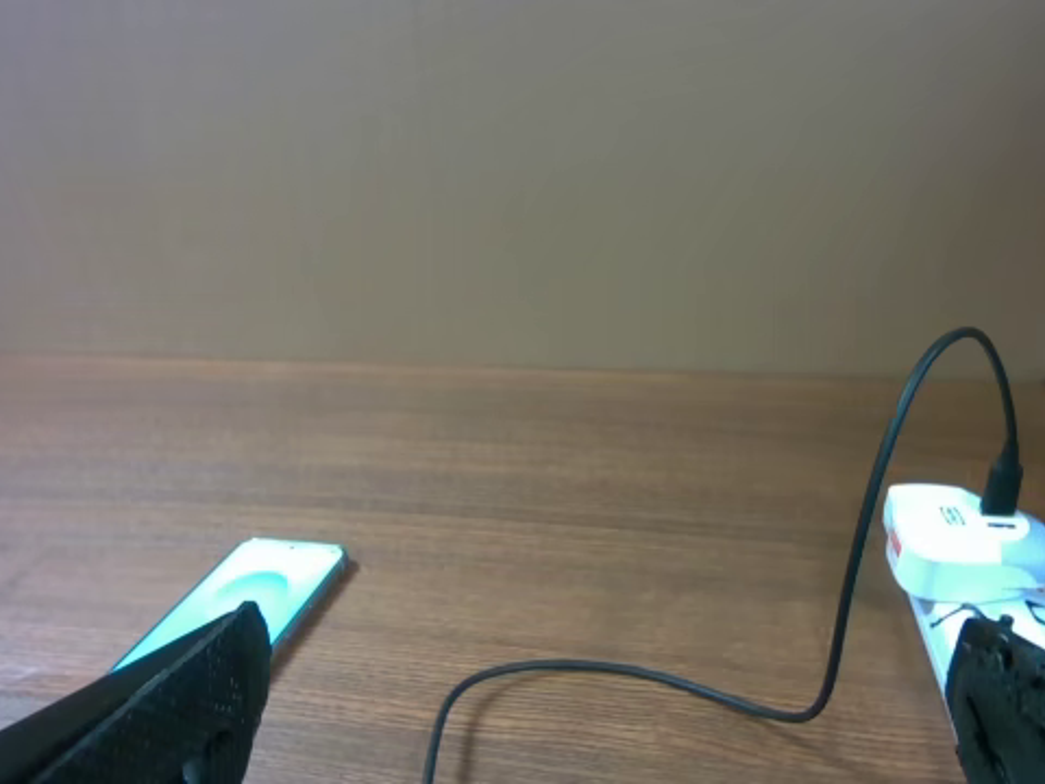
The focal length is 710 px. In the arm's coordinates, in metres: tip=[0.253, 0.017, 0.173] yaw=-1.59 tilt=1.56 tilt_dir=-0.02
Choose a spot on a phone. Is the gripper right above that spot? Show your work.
Phone: pixel (277, 573)
Spot straight below the gripper: below the picture
Gap right in the picture ≈ -0.184 m
Gap up in the picture ≈ 0.231 m
Picture right, in the arm's axes = (cos(yaw), sin(yaw)) = (cos(-1.59), sin(-1.59)) = (-0.019, -1.000)
Picture up, in the arm's axes = (-sin(yaw), cos(yaw)) = (1.000, -0.019)
Move = gap right × picture right + gap up × picture up = -0.184 × (-0.019, -1.000) + 0.231 × (1.000, -0.019) = (0.234, 0.180) m
Goal = tip + move = (0.253, 0.017) + (0.234, 0.180) = (0.487, 0.197) m
Distance to move = √(0.234² + 0.180²) = 0.295 m
Lined up (within 0.02 m)? 0.295 ≥ 0.02, so no
